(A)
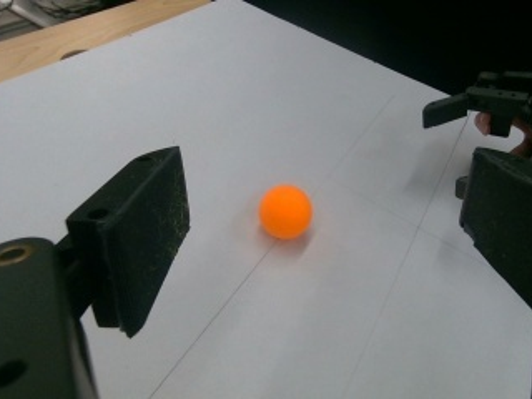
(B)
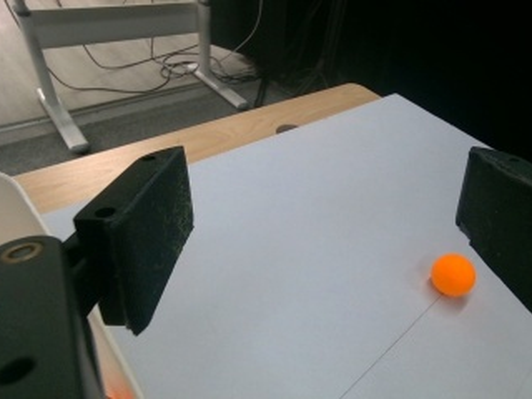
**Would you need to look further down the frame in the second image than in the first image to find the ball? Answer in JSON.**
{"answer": "yes"}

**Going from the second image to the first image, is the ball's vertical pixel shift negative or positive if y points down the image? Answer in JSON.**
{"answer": "negative"}

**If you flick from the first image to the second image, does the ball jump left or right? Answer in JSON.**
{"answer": "right"}

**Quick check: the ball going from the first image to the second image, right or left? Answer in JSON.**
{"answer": "right"}

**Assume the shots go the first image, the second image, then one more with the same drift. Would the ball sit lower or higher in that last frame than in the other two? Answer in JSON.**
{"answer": "lower"}

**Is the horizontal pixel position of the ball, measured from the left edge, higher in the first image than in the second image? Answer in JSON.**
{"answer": "no"}

